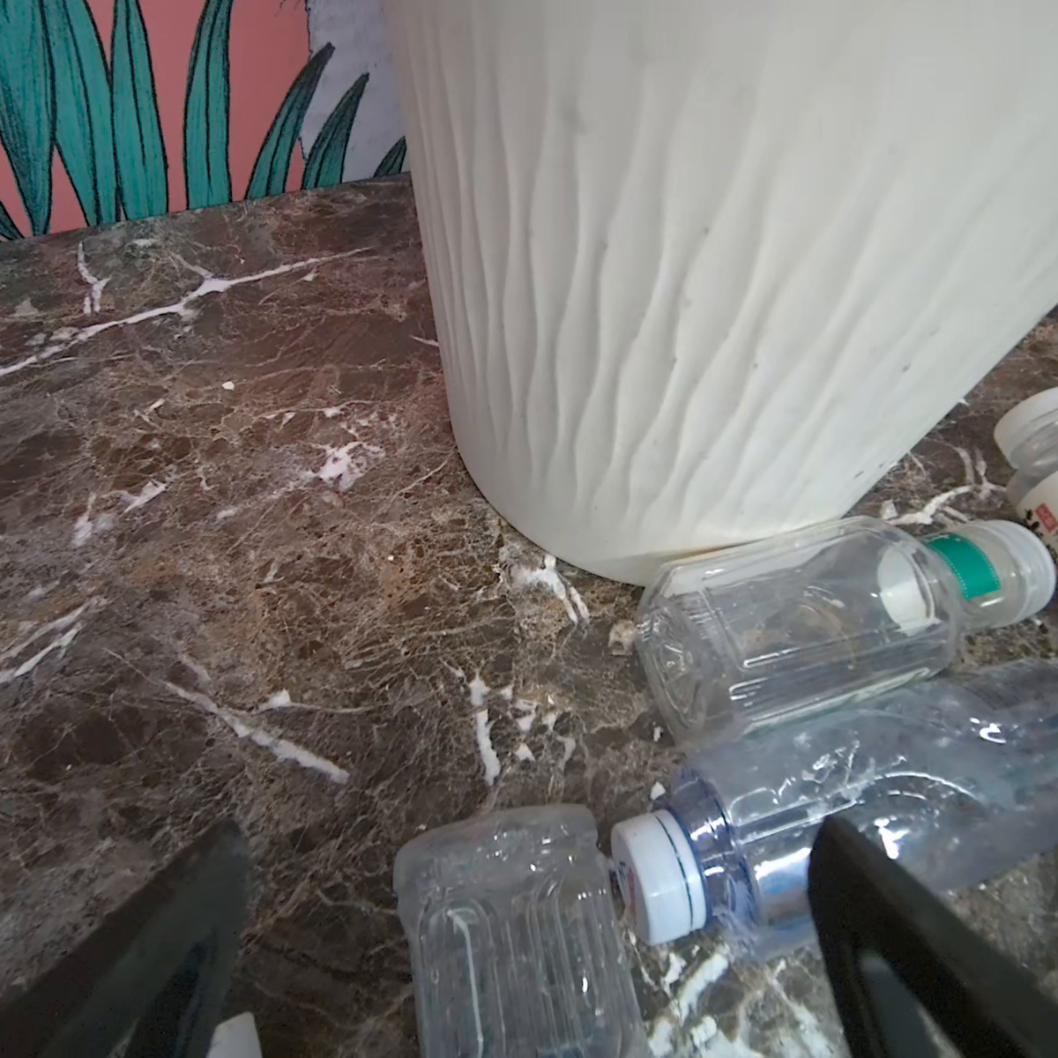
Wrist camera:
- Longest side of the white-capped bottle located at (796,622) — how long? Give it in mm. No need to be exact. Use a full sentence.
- The longest visible dimension of the white-capped bottle located at (796,622) is 165 millimetres.
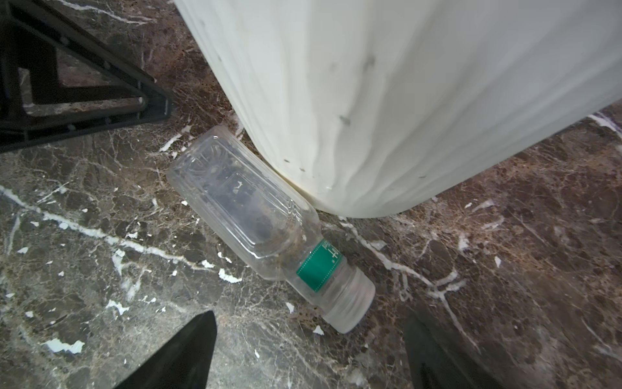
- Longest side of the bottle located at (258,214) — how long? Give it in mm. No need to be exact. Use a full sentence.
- The longest visible dimension of the bottle located at (258,214) is 160 millimetres.
